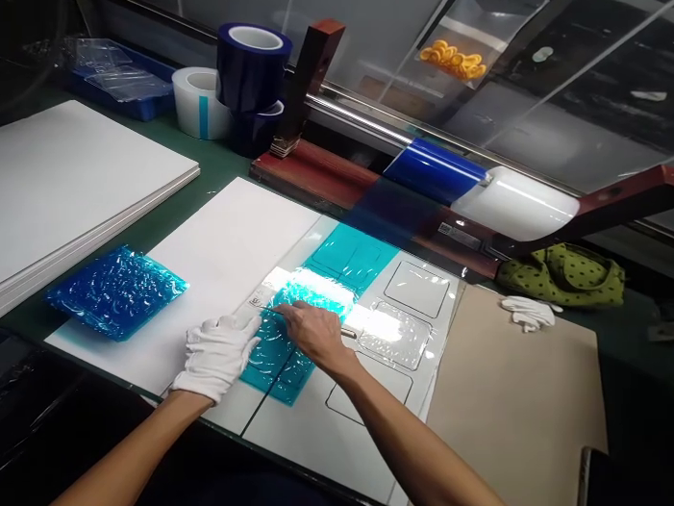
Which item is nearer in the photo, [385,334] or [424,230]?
[424,230]

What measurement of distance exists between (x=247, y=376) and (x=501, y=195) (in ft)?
1.75

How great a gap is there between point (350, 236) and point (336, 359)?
0.32m

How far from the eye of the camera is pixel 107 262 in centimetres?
39.0

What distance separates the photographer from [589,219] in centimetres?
52.8

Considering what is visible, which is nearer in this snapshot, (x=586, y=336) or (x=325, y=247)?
(x=325, y=247)

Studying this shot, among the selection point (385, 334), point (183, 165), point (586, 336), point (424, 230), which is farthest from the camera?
point (385, 334)

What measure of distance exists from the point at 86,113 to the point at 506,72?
2.348 feet

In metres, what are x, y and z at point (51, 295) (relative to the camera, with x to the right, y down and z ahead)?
(-0.386, 0.078, 0.350)

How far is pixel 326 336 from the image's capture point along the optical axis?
1.306ft

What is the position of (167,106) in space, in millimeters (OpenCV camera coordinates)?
(-395, -457, 621)

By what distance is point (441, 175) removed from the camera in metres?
0.53

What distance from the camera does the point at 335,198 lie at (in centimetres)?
59.7

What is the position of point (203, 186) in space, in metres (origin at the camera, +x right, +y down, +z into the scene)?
(-0.270, -0.179, 0.564)

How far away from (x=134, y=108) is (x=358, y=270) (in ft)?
2.14

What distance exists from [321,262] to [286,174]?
9.86 inches

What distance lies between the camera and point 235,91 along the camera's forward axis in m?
0.51

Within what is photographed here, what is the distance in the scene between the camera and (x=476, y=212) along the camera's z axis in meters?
0.54

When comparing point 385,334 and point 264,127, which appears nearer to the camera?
point 264,127

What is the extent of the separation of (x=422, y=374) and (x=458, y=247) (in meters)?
0.33

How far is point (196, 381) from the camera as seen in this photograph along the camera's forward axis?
33.8 centimetres

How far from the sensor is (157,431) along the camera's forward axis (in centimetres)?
28.6

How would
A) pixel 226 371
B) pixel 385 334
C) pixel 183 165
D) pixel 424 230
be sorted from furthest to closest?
1. pixel 385 334
2. pixel 424 230
3. pixel 183 165
4. pixel 226 371
